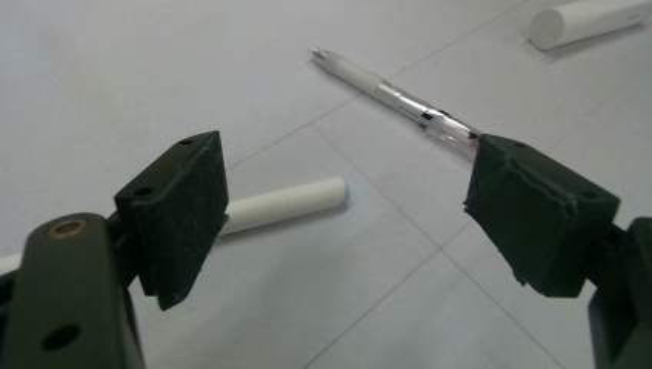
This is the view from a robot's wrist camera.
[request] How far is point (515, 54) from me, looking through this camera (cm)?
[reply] 21.7 centimeters.
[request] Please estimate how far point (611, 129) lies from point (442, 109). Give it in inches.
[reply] 3.6 inches.
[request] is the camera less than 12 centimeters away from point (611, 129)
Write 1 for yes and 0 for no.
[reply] 0
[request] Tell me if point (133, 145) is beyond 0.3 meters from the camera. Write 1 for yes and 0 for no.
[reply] 0
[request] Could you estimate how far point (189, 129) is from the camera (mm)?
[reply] 179 millimeters.
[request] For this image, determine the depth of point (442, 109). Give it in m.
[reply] 0.189 meters.
